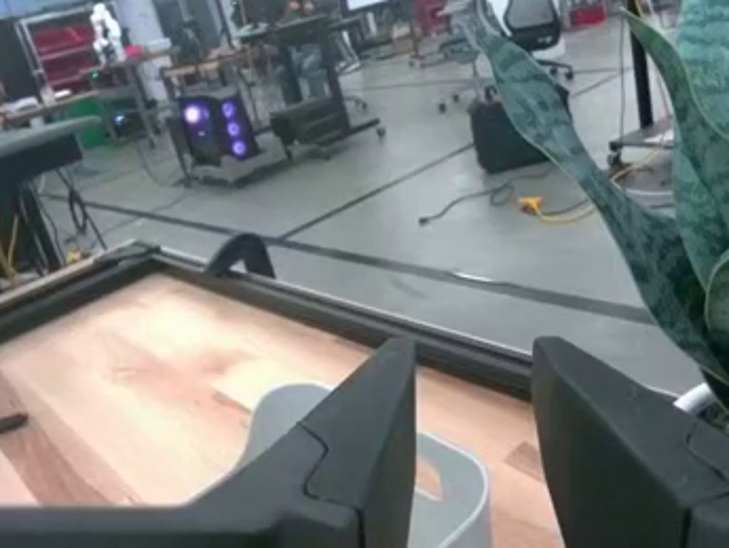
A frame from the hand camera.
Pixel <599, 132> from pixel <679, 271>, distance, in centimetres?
392 centimetres
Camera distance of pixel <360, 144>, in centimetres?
519 centimetres
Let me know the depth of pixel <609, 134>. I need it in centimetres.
375 centimetres
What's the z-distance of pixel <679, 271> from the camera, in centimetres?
21 centimetres
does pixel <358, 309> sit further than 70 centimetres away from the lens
nope
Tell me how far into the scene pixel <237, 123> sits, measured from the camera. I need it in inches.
195 inches
